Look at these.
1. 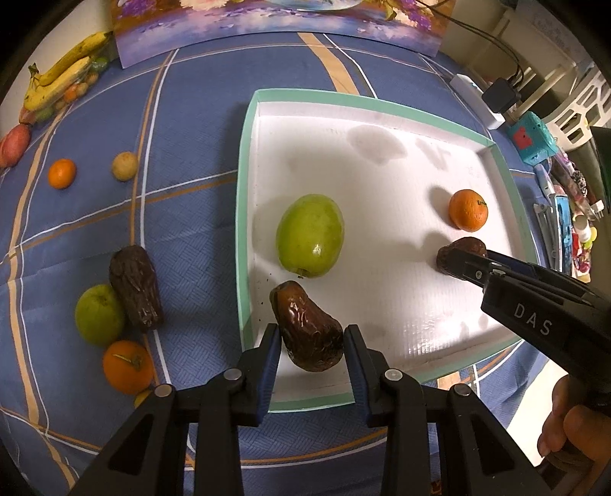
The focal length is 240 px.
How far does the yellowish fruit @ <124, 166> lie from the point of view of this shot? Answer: The depth is 5.2 inches.
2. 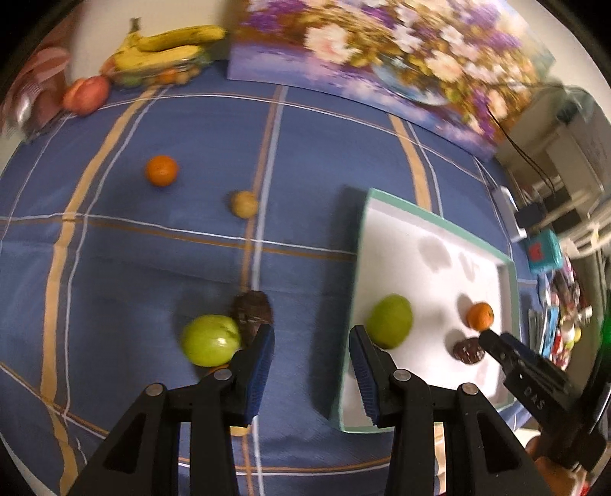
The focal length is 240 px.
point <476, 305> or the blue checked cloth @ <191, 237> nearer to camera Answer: That's the blue checked cloth @ <191, 237>.
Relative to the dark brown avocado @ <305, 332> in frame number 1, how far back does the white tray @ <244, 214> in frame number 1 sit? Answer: It's 0.9 inches deeper.
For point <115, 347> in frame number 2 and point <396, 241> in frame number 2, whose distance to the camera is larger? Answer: Point <396, 241> in frame number 2 is more distant.
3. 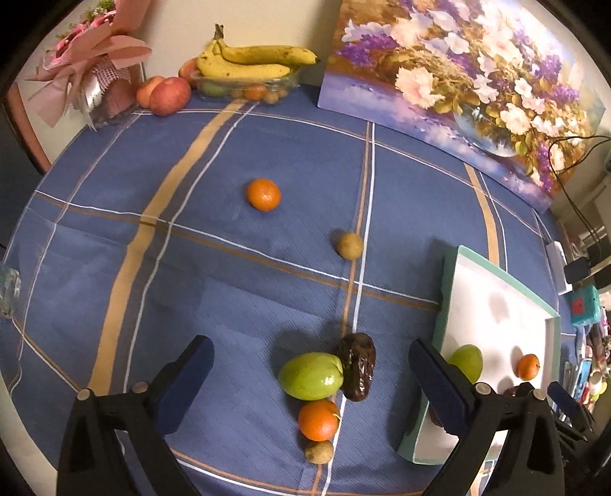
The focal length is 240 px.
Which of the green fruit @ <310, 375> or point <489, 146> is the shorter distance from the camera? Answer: The green fruit @ <310, 375> sits closer.
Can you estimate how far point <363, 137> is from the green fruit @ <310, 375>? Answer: It comes to 12.8 inches.
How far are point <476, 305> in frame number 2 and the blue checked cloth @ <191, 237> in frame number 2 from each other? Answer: 12.7 inches
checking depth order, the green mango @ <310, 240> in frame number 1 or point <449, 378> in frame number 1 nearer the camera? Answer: It's the green mango @ <310, 240> in frame number 1.
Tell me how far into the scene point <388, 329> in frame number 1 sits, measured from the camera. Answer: Roughly 6.0 inches.
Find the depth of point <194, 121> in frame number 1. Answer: Close to 6.5 inches.
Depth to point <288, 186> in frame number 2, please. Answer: It's roughly 9.2 inches from the lens.
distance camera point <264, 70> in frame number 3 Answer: That's 10.5 inches.
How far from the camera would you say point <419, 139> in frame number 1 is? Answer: It's 7.8 inches away.
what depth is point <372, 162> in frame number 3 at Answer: It's 11.1 inches away.
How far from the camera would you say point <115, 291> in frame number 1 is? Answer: 4.2 inches or so.
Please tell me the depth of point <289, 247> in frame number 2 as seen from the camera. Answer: It's 8.4 inches away.
